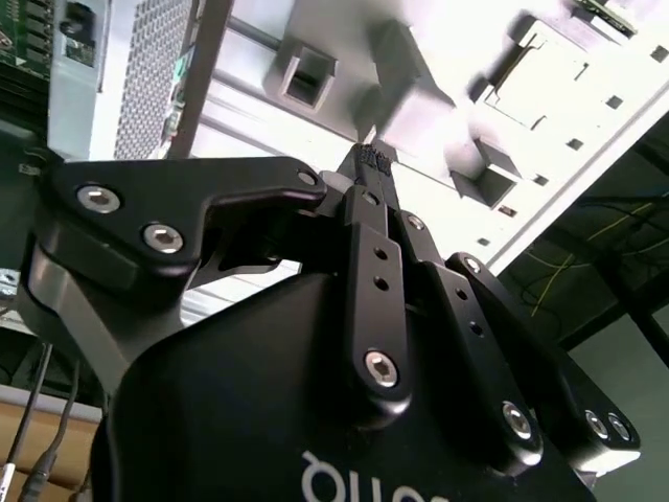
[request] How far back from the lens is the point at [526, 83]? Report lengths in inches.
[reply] 11.8 in.
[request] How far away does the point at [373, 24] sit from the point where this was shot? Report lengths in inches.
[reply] 11.2 in.
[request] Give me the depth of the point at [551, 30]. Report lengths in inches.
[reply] 10.9 in.
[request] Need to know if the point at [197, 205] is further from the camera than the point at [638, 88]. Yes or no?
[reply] No.
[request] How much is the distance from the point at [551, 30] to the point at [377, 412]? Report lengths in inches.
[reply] 12.1 in.
